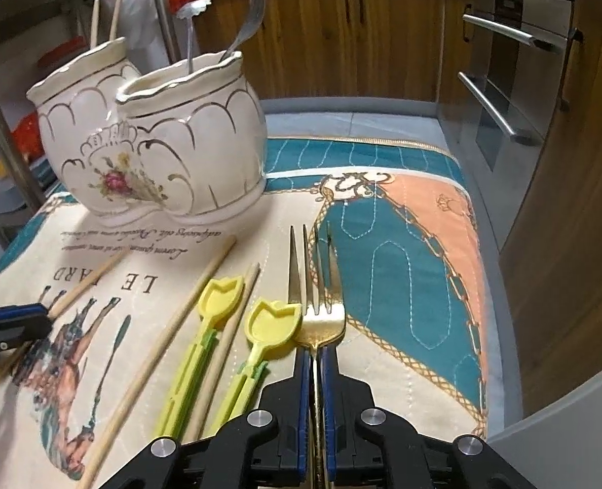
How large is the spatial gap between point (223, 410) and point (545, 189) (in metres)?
0.581

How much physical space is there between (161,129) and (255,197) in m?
0.081

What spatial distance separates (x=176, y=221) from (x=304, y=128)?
133.8 centimetres

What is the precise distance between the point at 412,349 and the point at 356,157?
15.6 cm

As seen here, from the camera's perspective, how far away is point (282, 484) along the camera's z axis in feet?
0.203

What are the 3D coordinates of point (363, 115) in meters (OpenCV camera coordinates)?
(0.309, -0.670, 1.483)

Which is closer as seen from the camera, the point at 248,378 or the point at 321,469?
the point at 321,469

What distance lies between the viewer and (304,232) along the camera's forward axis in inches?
7.19

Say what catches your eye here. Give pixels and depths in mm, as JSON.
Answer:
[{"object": "gold fork", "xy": [317, 313], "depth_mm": 140}, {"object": "holder", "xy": [155, 149], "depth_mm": 151}, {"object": "cloth", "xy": [398, 270], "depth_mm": 153}]

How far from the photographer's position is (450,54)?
1031mm

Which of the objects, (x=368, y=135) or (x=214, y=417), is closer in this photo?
(x=214, y=417)

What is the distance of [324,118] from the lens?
4.907 ft

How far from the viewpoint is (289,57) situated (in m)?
1.349

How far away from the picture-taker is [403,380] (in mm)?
113

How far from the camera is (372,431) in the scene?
6.8 cm

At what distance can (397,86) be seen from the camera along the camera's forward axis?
4.445ft

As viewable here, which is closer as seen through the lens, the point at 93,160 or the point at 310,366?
the point at 310,366

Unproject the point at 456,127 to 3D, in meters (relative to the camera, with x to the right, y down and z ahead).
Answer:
(0.585, -0.470, 1.039)
